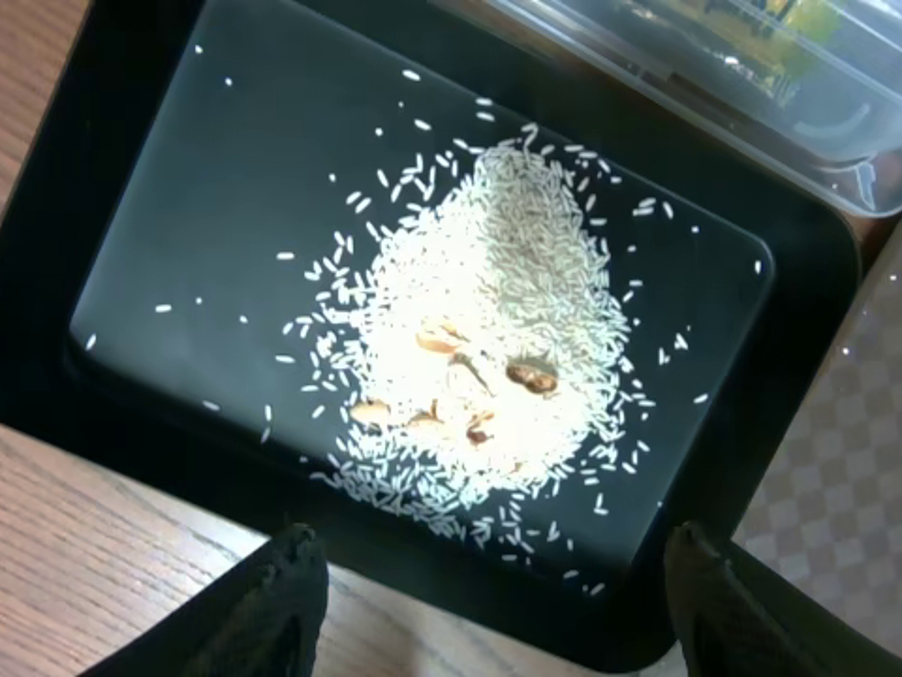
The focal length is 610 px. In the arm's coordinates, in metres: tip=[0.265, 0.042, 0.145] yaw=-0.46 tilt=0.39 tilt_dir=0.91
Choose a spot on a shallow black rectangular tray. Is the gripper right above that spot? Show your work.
Shallow black rectangular tray: at (29, 377)
Spot straight below the gripper: (458, 395)
Gap right in the picture ≈ -0.159 m
Gap up in the picture ≈ 0.010 m
Picture right, in the arm's axes = (cos(yaw), sin(yaw)) = (cos(-0.46), sin(-0.46)) = (0.896, -0.444)
Picture up, in the arm's axes = (-sin(yaw), cos(yaw)) = (0.444, 0.896)
Move = gap right × picture right + gap up × picture up = -0.159 × (0.896, -0.444) + 0.010 × (0.444, 0.896) = (-0.138, 0.080) m
Goal = tip + move = (0.265, 0.042) + (-0.138, 0.080) = (0.127, 0.122) m
Distance to move = √((-0.138)² + 0.080²) = 0.160 m
Lined up (within 0.02 m)? 0.160 ≥ 0.02, so no
